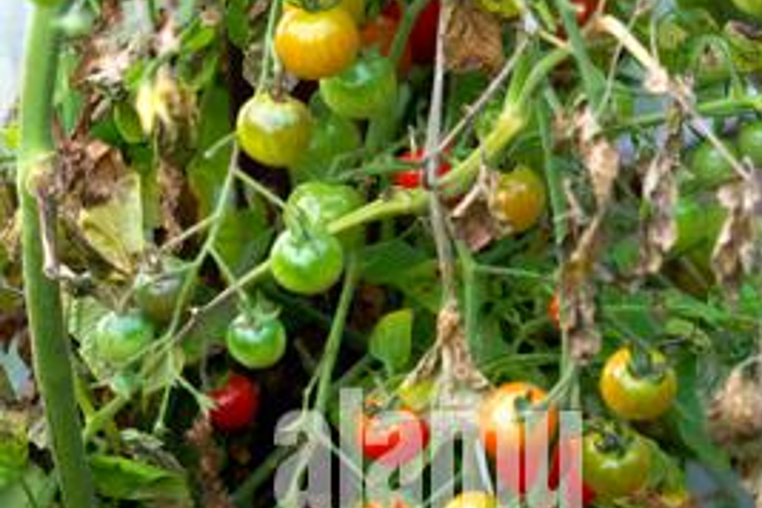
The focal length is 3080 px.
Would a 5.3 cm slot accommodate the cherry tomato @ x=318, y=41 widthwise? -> Yes.
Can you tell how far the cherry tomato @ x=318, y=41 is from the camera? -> About 94.6 cm.
